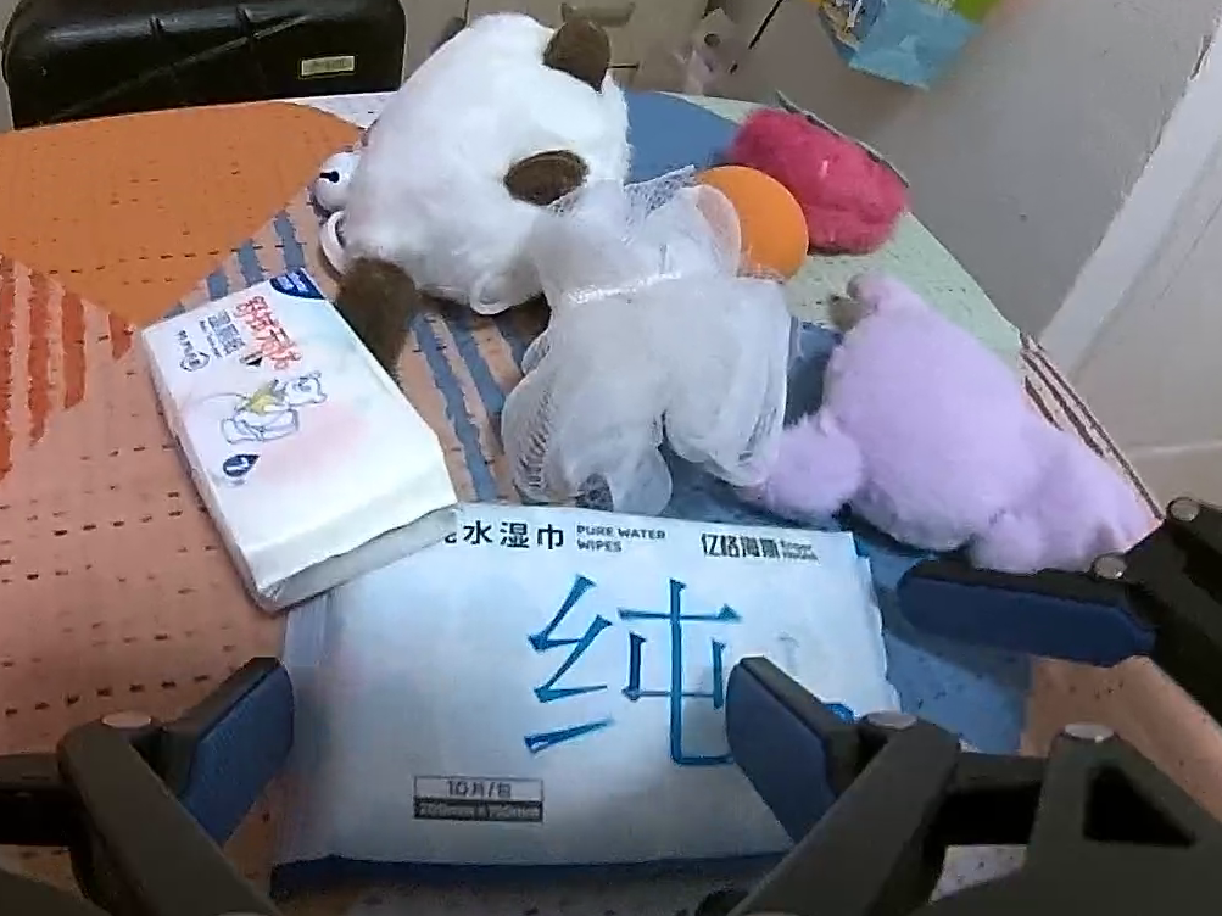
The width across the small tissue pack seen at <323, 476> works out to 0.04 metres.
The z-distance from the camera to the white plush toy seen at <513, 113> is 0.20 metres.
